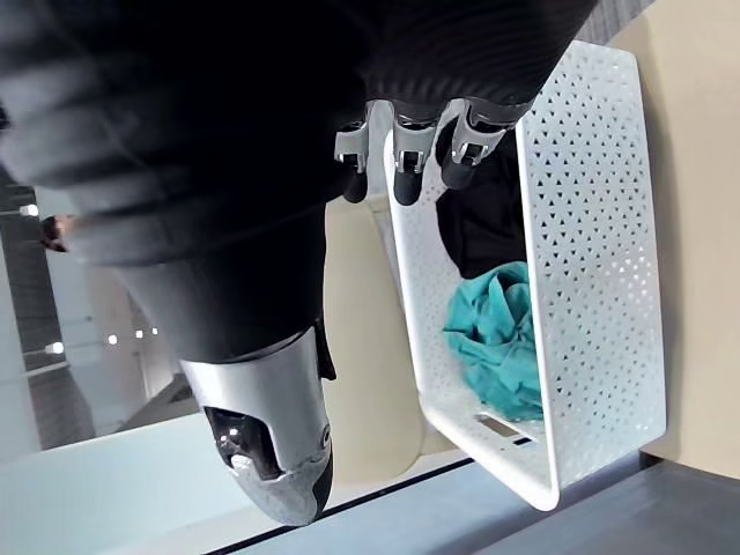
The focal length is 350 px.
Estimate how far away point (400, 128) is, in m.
0.144
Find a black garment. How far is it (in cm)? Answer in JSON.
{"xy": [479, 216], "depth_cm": 39.8}
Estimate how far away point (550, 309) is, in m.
0.255
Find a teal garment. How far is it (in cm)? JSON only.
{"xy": [489, 330], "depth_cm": 37.5}
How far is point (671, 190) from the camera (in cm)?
25.7
